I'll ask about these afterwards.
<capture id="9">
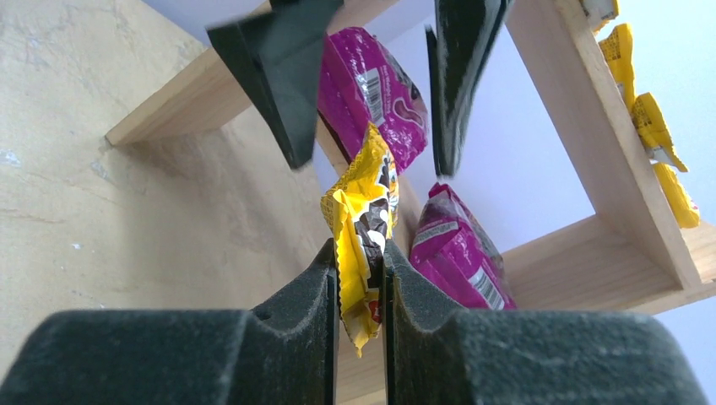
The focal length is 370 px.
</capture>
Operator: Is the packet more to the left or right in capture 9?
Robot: Right.
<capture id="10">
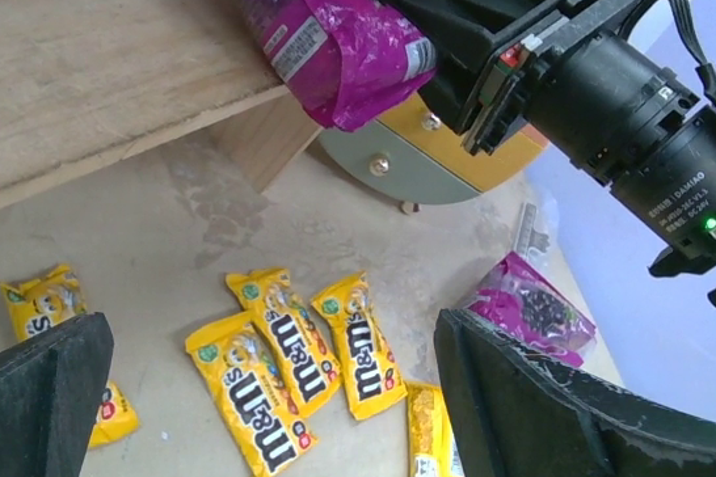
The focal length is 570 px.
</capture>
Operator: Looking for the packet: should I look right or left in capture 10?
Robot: Left.
